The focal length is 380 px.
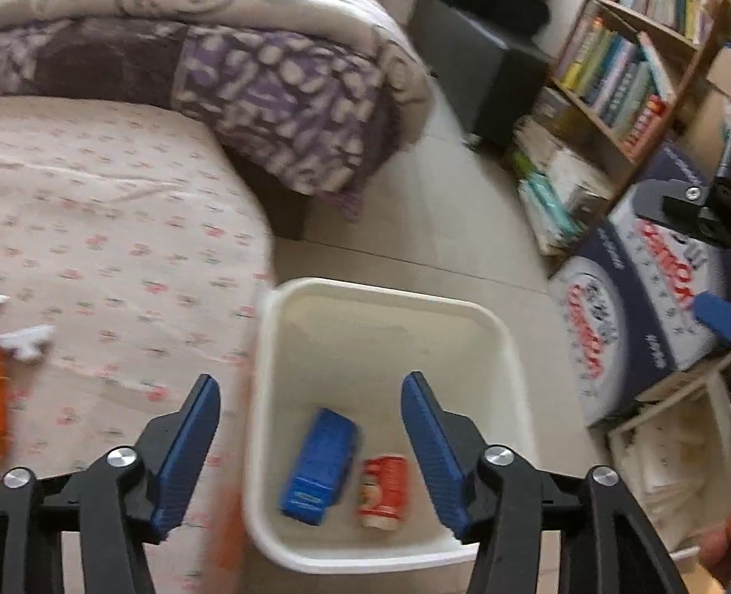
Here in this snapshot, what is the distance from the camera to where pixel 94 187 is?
295mm

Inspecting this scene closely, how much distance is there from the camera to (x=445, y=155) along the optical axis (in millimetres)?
1096

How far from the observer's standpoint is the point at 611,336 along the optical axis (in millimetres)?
637

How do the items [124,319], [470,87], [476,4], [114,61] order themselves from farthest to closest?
[476,4]
[470,87]
[114,61]
[124,319]

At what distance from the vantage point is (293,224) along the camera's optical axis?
67.4cm

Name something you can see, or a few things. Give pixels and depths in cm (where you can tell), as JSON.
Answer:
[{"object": "blue carton", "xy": [319, 467], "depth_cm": 43.9}, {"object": "red cup", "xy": [384, 492], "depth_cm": 43.3}, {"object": "white bin", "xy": [384, 300], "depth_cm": 33.5}, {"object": "folded purple-white quilt", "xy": [170, 58], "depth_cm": 39.3}, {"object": "bookshelf", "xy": [641, 46]}]

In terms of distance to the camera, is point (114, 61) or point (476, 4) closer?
point (114, 61)

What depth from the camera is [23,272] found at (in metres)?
0.22

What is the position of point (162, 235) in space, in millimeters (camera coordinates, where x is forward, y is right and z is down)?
(292, -173, -53)

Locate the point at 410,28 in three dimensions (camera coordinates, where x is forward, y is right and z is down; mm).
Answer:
(1879, 330, -1601)

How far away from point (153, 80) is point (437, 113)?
113.1cm

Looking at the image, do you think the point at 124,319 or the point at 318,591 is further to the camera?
the point at 318,591

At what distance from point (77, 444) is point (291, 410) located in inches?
12.02

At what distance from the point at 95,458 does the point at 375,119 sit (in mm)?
527

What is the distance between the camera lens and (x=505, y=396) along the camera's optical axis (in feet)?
1.07

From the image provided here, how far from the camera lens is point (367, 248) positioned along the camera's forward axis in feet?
2.44

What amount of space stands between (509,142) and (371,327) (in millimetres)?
1044

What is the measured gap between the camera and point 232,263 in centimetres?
29.7
